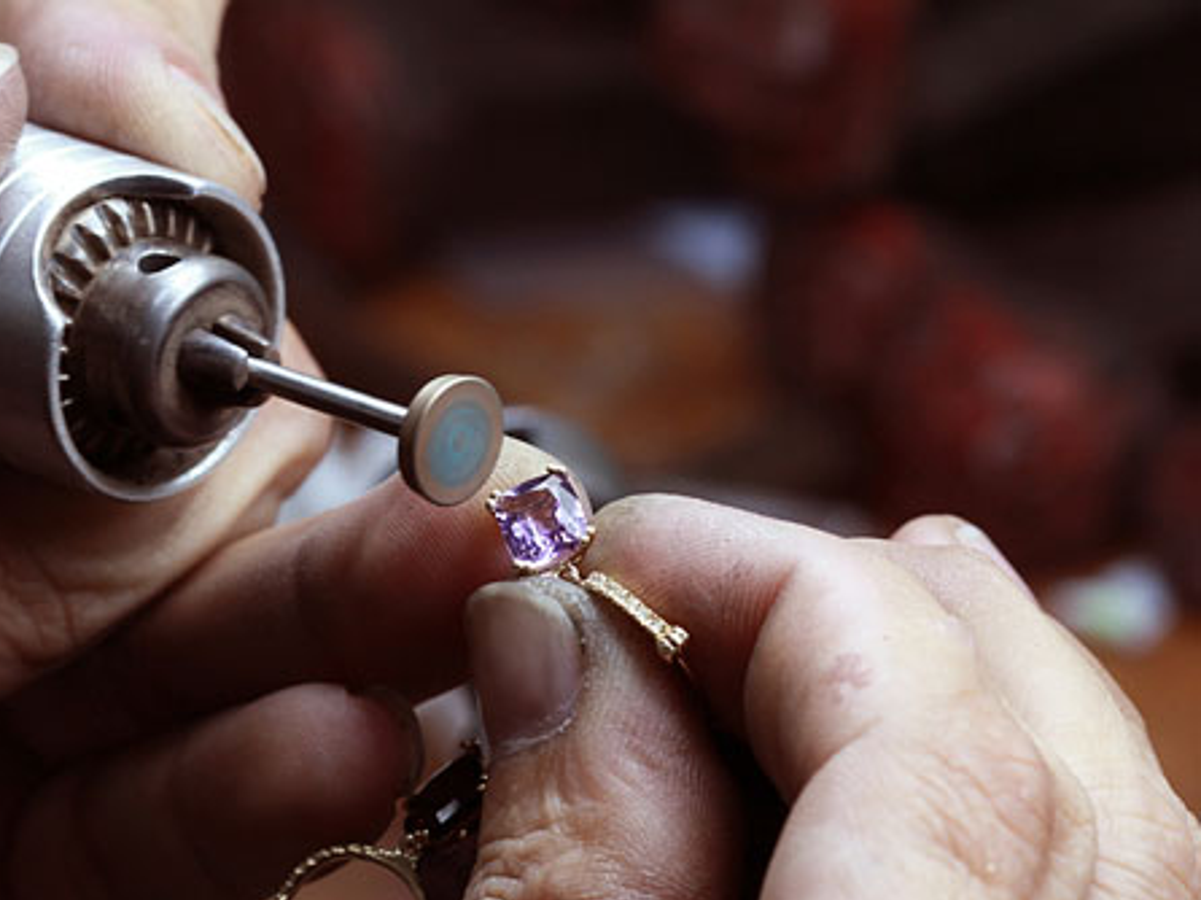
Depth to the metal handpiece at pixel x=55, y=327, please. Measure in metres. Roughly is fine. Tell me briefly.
The metal handpiece at pixel x=55, y=327 sits about 0.20 metres away.
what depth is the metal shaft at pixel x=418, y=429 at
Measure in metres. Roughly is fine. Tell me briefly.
0.19 metres, roughly.
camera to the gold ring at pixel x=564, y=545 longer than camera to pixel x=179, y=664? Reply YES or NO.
NO.
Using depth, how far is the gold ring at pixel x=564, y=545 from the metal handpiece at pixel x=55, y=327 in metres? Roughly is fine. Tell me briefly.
I'd say 0.04 metres.
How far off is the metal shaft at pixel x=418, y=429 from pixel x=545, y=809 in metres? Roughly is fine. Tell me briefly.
~0.03 metres
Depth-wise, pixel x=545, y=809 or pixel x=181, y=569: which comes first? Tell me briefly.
Pixel x=545, y=809, it seems.
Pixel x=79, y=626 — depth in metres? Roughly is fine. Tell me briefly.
0.24 metres from the camera.
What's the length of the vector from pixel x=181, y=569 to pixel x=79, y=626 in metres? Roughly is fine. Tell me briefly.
Estimated: 0.01 metres.
